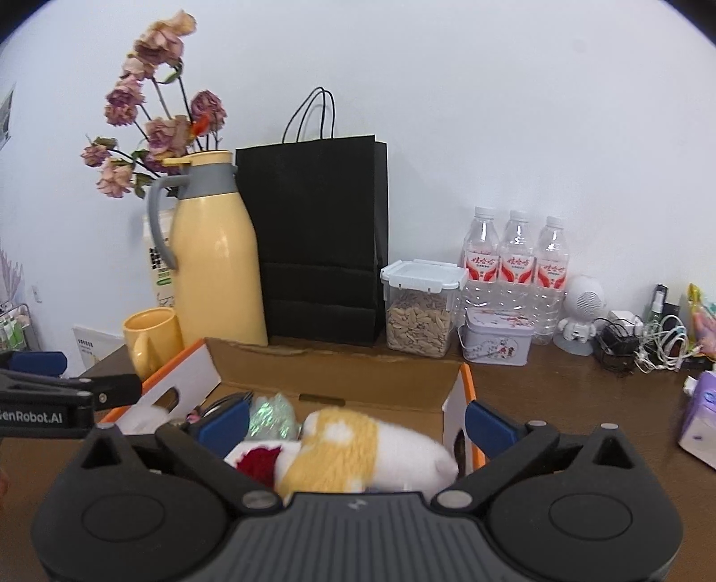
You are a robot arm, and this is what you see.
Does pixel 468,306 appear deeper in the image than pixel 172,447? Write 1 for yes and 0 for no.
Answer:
1
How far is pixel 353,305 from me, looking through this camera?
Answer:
Close to 52.7 centimeters.
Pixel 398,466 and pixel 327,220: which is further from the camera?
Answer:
Pixel 327,220, it's more distant.
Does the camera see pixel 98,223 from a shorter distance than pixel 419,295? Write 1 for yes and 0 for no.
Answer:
0
